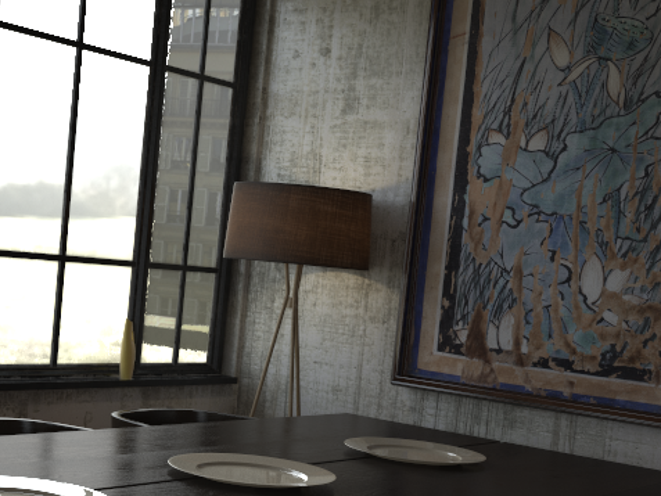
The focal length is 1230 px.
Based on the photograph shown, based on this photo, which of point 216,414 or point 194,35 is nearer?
point 216,414

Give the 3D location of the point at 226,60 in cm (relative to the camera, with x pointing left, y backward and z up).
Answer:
(58, -693, 104)

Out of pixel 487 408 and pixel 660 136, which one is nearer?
pixel 660 136

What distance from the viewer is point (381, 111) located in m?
6.62

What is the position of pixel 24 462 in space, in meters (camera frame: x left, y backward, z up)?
(0.92, -3.60, -0.64)

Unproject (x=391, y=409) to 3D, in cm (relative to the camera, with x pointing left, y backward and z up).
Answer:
(-32, -646, -85)

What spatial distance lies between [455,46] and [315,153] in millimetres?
988

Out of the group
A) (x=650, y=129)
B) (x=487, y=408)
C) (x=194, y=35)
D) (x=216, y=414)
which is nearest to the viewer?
(x=216, y=414)

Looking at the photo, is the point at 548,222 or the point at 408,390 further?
the point at 408,390

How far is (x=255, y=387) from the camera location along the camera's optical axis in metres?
6.97

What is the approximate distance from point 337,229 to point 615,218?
1.29m

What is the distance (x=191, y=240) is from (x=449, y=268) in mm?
1463

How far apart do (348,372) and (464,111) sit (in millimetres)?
1486

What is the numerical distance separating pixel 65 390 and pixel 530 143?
254 cm

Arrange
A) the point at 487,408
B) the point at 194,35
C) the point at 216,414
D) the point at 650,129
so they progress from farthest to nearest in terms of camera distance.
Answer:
1. the point at 194,35
2. the point at 487,408
3. the point at 650,129
4. the point at 216,414

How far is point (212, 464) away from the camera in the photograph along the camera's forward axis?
12.8 feet

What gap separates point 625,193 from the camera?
228 inches

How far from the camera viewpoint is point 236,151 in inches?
276

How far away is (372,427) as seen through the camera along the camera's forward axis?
5.33 meters

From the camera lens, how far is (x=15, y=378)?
18.8ft

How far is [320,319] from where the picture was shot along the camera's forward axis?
22.1ft

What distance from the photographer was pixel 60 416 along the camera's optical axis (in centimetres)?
590

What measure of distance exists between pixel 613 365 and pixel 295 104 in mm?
2327
